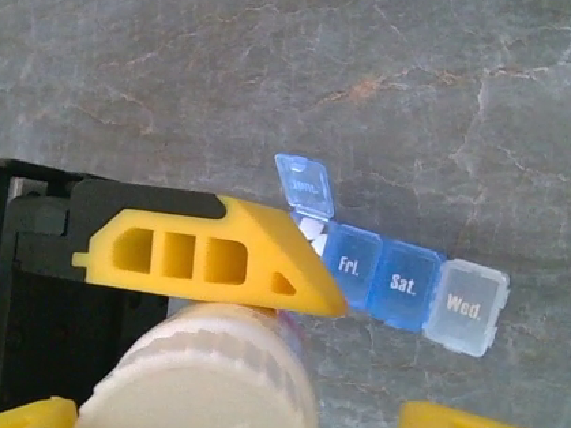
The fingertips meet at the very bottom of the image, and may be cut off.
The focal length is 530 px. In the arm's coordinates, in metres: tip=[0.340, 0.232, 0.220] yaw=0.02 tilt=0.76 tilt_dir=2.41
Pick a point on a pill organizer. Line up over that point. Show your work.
Pill organizer: pixel (419, 291)
Going straight down, the gripper lands at: (240, 426)
Error right in the image ≈ -0.020 m (measured parallel to the ground, though from here the point appears right of the landing spot)
Error up in the image ≈ 0.010 m
Image right, in the arm's axes = (cos(yaw), sin(yaw)) = (cos(0.02), sin(0.02)) = (1.000, 0.020)
Image up, in the arm's axes = (-sin(yaw), cos(yaw)) = (-0.020, 1.000)
Move = error right × image right + error up × image up = -0.020 × (1.000, 0.020) + 0.010 × (-0.020, 1.000) = (-0.020, 0.010) m
Goal = tip + move = (0.340, 0.232) + (-0.020, 0.010) = (0.320, 0.242) m
Length of the move = √((-0.020)² + 0.010²) = 0.022 m
Lined up to begin with (within 0.02 m)? 0.022 ≥ 0.02, so no
